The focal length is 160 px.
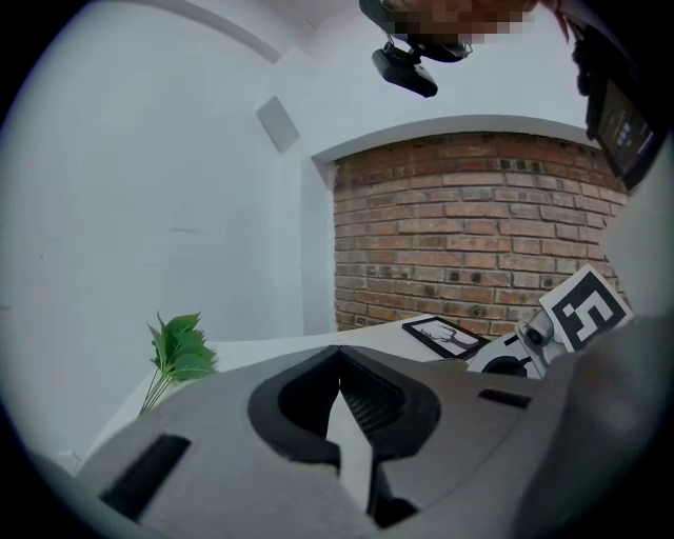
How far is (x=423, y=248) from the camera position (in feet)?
1.78

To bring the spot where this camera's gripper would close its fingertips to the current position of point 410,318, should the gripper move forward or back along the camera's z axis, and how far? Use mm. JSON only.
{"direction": "forward", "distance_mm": 398}

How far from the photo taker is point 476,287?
0.45m

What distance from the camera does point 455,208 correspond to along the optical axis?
18.44 inches

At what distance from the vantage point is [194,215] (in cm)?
39.3

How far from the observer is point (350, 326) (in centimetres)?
74.4

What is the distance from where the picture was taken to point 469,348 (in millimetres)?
287

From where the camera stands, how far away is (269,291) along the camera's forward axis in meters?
0.65

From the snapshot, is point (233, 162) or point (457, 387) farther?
point (233, 162)

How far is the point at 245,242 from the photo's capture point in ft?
1.83

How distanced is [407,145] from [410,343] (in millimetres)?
727

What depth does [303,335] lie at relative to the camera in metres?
0.64

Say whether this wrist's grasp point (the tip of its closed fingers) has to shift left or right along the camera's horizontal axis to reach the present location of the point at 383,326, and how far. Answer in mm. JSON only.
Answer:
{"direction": "right", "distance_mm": 137}

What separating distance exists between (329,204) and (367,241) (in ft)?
0.86

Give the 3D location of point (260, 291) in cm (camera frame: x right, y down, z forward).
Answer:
(-31.5, 9.1, 61.8)

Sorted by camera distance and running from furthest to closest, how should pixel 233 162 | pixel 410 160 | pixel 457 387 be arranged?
pixel 410 160 → pixel 233 162 → pixel 457 387

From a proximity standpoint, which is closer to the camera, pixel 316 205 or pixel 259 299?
pixel 259 299

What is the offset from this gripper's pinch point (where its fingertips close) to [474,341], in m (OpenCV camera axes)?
(0.345, 0.133, 0.202)

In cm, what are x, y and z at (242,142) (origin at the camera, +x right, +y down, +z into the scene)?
(-38.0, -51.3, 48.5)

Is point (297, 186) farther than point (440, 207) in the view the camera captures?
Yes

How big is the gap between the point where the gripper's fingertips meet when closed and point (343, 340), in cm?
31.8

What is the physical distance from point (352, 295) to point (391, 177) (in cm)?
54.1

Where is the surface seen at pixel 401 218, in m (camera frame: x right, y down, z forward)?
(0.253, -0.198, 0.579)

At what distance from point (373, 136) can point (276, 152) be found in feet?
1.45

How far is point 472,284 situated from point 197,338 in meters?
0.78

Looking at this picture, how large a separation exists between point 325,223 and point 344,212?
10.3cm

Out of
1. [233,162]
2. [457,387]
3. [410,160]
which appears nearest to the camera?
[457,387]
